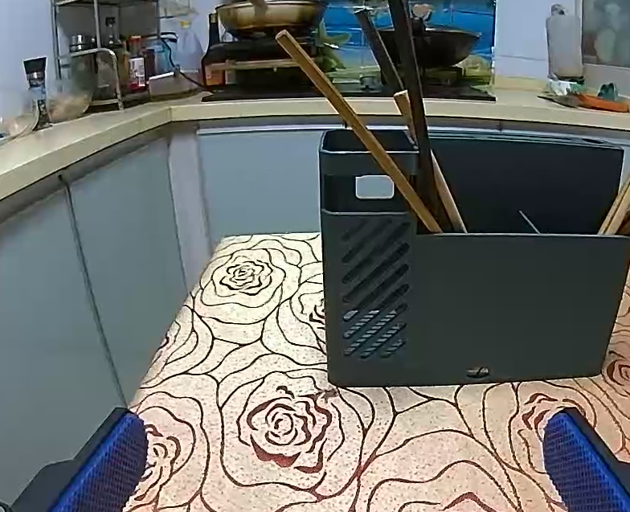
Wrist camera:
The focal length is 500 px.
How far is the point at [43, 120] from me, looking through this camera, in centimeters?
107.7 centimeters.
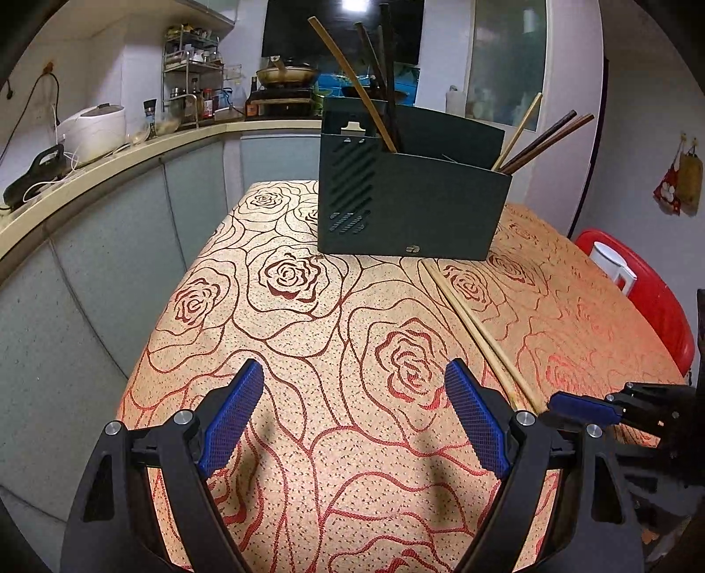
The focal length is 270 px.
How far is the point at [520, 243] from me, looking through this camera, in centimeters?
37.3 centimeters.
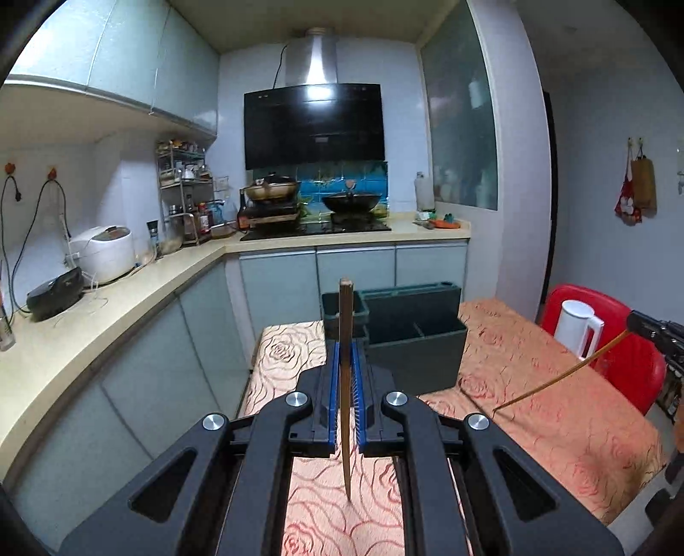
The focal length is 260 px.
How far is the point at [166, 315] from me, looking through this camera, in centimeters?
65.9 centimeters.
